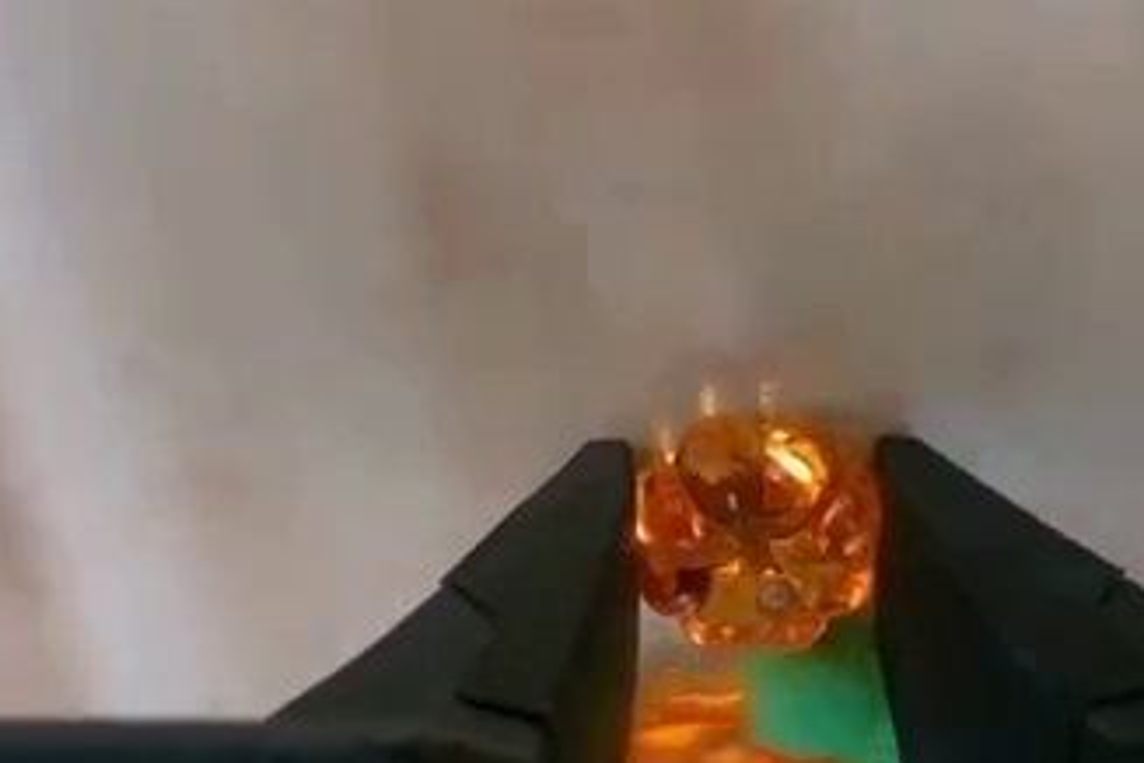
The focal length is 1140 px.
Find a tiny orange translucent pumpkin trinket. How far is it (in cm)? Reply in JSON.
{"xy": [757, 488], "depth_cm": 10.5}
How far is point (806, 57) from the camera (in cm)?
9.9
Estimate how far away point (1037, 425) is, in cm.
11.1
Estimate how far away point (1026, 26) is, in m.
0.10
